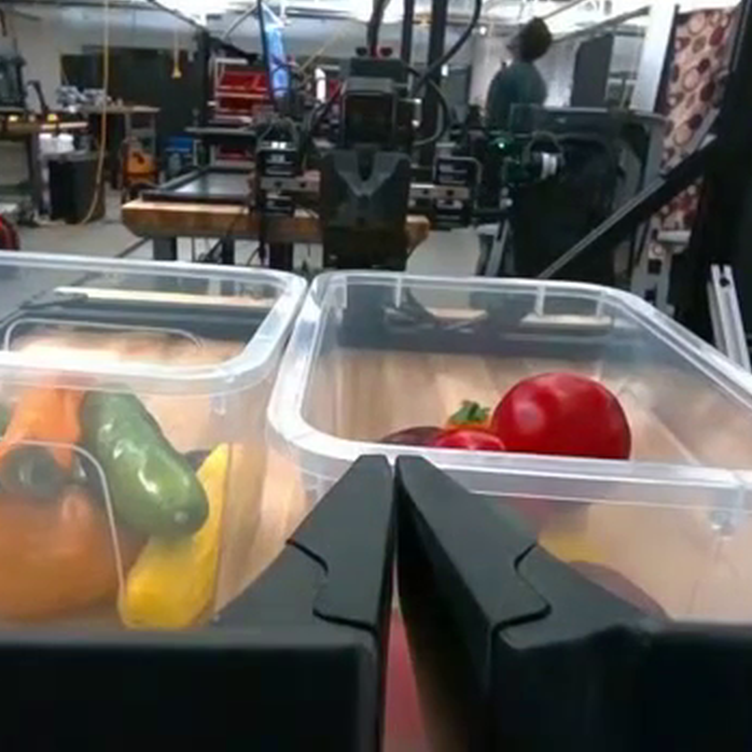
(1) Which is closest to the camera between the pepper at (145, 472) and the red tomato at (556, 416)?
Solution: The pepper is in front.
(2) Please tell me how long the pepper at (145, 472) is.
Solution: Around 68 mm, longest side.
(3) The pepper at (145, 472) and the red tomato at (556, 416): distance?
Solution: About 186 mm.
